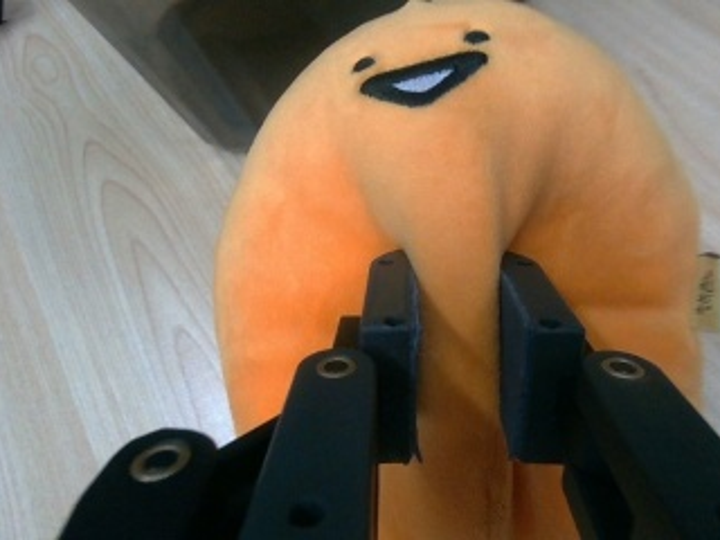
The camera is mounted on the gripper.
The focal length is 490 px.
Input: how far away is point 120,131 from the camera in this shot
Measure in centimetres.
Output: ~24.9 centimetres
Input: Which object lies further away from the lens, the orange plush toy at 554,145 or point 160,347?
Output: point 160,347
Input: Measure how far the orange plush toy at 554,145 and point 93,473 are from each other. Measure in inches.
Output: ~7.5 inches
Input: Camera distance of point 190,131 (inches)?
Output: ~9.4 inches
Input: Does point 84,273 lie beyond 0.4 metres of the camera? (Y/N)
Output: N
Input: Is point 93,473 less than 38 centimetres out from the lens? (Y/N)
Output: Y
